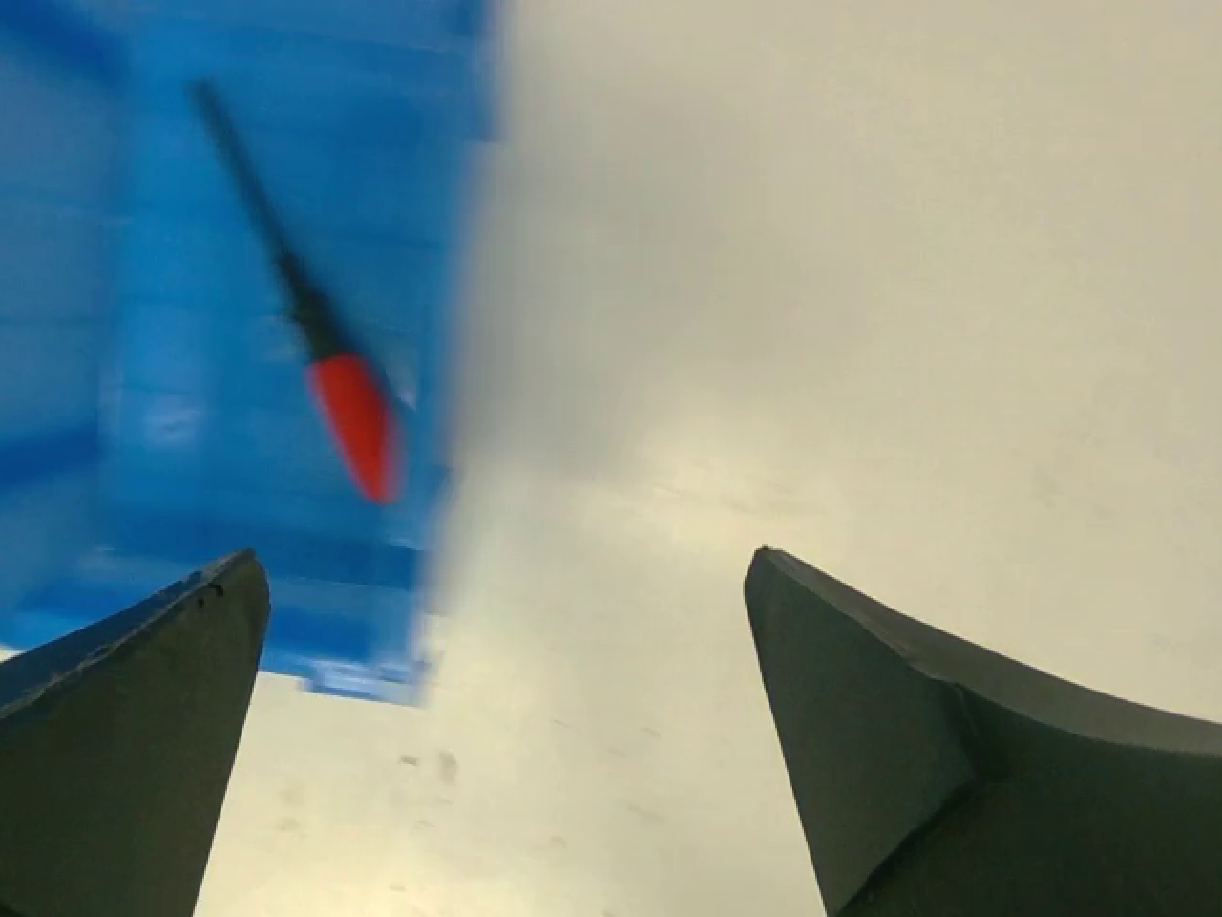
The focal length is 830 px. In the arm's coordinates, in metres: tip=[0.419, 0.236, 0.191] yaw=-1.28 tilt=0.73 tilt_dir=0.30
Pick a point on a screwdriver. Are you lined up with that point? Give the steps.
Screwdriver: pixel (344, 381)
Where the gripper would land if lowered straight down: (518, 447)
Offset right in the picture ≈ -0.062 m
Offset up in the picture ≈ 0.026 m
Picture right, in the arm's axes = (cos(yaw), sin(yaw)) = (cos(-1.28), sin(-1.28)) = (0.287, -0.958)
Picture up, in the arm's axes = (-sin(yaw), cos(yaw)) = (0.958, 0.287)
Move = offset right × picture right + offset up × picture up = -0.062 × (0.287, -0.958) + 0.026 × (0.958, 0.287) = (0.007, 0.067) m
Target = tip + move = (0.419, 0.236) + (0.007, 0.067) = (0.426, 0.303) m
Distance to move = √(0.007² + 0.067²) = 0.067 m
Lined up (within 0.02 m)? 0.067 ≥ 0.02, so no
